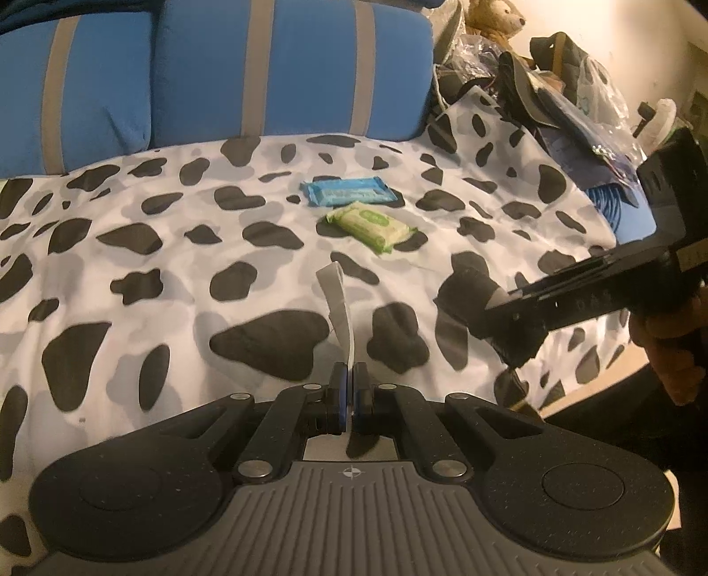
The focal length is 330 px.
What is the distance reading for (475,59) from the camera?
0.615 m

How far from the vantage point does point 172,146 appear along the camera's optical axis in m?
0.489

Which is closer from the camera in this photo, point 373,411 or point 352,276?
point 373,411

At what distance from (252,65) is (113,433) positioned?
58.5cm

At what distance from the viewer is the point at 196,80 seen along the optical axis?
441 millimetres

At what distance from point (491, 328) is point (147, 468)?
20.6 centimetres

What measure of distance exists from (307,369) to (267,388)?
38 millimetres

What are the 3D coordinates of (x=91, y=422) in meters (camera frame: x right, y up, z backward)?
(-0.204, -0.100, -0.184)

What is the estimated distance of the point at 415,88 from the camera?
61.7cm

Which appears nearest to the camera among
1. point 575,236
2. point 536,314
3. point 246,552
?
point 246,552

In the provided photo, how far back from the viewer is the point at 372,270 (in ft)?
1.212

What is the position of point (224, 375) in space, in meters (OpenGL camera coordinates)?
(-0.103, -0.065, -0.247)

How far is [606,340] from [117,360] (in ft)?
2.251

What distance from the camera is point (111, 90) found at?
36.6cm

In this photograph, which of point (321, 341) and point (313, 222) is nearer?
point (321, 341)

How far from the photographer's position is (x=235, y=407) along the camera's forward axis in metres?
0.087

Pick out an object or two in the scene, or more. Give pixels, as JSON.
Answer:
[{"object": "thin white strip", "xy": [339, 306]}]

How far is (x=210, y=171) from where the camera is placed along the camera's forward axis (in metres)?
0.468
